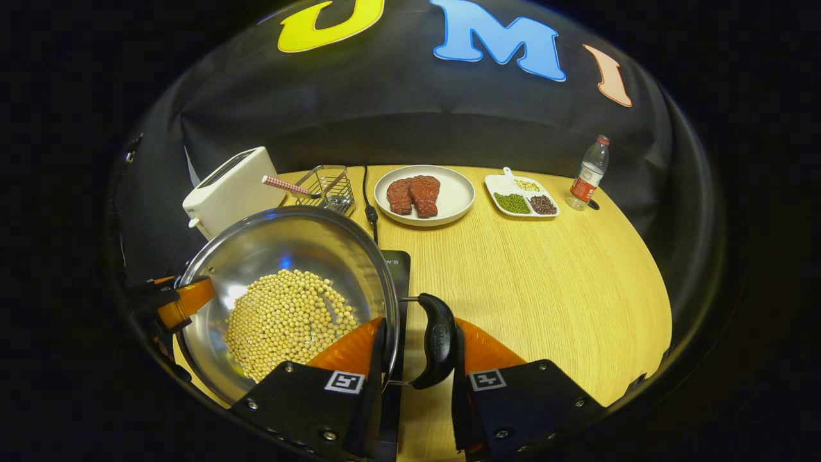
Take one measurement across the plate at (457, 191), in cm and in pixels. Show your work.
Physical size ≈ 20.9 cm
Edge pixels: (374, 195), (474, 195)
Apparent size = 474 − 374 = 100 px
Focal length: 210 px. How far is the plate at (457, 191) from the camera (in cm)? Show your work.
Depth = focal length × physical size / apparent size = 210 × 20.9 / 100 = 43.9 cm
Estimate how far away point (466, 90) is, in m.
0.355
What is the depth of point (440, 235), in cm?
35.9
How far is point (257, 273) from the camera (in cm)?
21.4
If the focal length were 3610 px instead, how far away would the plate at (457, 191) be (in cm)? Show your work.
Depth = focal length × physical size / apparent size = 3610 × 20.9 / 100 = 754.5 cm
